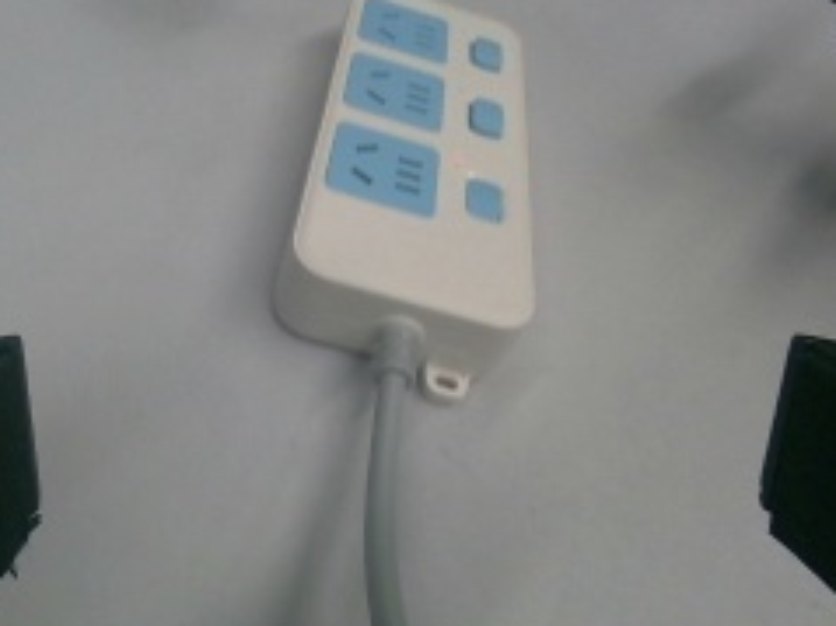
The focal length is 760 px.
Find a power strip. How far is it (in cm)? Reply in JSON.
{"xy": [407, 250], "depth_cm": 21.4}
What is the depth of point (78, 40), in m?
0.288
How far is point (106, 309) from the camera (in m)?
0.214
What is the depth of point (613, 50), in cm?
37.8
